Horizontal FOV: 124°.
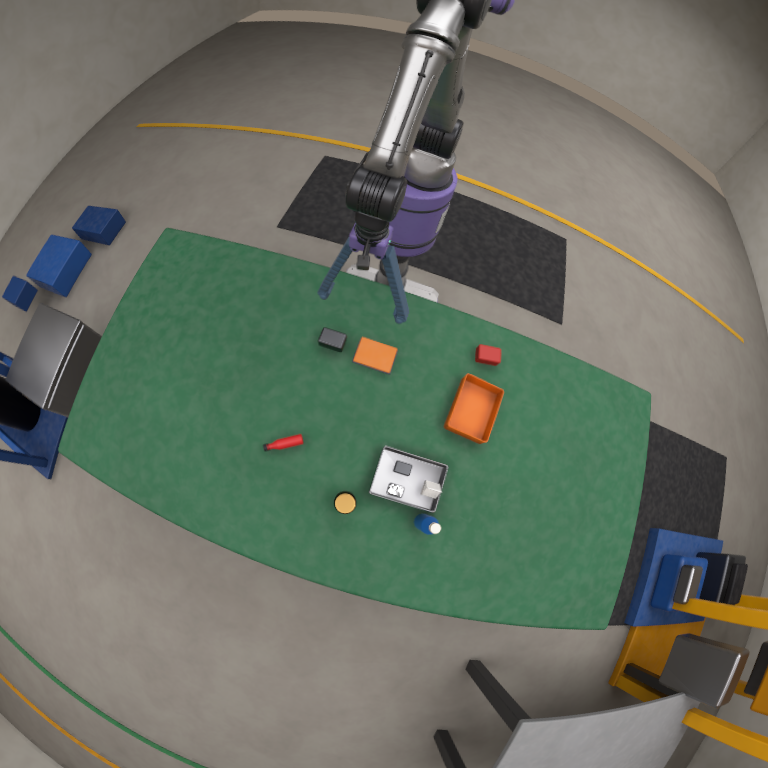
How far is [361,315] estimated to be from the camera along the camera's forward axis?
1.275m

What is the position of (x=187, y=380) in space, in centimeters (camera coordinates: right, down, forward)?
(-70.2, -1.3, 113.9)

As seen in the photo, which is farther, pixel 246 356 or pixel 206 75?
pixel 206 75

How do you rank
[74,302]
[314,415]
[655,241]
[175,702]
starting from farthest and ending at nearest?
1. [655,241]
2. [74,302]
3. [175,702]
4. [314,415]

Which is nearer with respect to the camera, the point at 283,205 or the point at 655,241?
the point at 283,205

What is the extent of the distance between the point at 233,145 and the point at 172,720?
463.6 cm

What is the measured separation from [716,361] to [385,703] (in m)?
4.217

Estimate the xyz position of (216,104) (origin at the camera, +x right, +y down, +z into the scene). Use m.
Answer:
(-1.841, -3.071, 2.751)

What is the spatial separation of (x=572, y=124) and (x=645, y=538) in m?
4.785

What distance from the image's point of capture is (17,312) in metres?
1.912

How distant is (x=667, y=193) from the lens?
128.47 inches

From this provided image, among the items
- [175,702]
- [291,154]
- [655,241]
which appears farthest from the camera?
[655,241]

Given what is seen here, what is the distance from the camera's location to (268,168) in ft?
8.191

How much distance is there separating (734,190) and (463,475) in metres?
7.674

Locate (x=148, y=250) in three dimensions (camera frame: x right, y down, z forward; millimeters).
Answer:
(-1809, -1025, 2184)

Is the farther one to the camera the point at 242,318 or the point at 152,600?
the point at 152,600

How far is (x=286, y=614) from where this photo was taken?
1.675 meters

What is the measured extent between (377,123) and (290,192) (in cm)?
126.9

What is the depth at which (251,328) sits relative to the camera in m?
1.217

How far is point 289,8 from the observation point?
12.576 ft

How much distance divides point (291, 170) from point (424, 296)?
5.497ft

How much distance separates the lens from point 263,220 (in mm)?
2339

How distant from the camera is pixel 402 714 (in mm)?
1540
